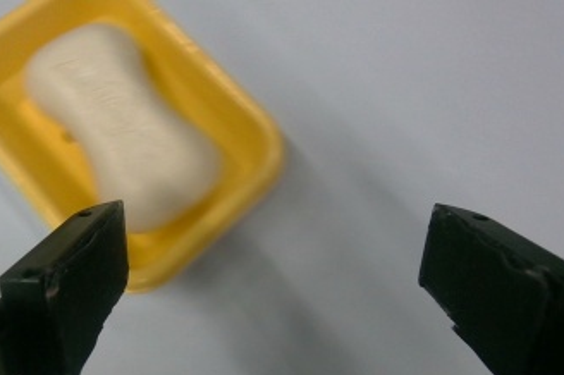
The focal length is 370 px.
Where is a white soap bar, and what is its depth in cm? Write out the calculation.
Position in the image: (152, 157)
Edge pixels: (55, 40), (185, 208)
Span in pixels = sqrt((185 - 55)^2 + (208 - 40)^2) = 212 px
Physical span ≈ 8.6 cm
Depth = focal length * physical span / span in pixels = 370 * 8.6 / 212 = 15.0 cm
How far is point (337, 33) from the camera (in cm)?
20.4
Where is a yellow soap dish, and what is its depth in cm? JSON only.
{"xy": [38, 155], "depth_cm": 16.4}
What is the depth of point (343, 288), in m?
0.172
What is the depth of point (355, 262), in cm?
17.5
